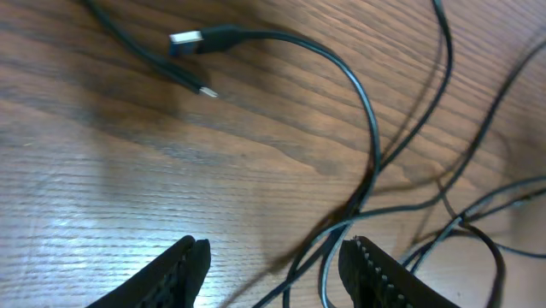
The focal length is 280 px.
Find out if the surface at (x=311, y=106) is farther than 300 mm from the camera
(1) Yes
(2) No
(2) No
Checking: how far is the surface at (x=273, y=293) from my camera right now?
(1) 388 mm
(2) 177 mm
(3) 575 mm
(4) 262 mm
(2) 177 mm
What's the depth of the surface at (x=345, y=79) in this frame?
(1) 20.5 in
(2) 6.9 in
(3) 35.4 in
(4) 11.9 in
(2) 6.9 in
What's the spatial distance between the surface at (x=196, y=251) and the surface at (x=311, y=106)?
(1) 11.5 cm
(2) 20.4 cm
(1) 11.5 cm
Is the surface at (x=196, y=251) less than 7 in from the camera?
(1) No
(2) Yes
(2) Yes
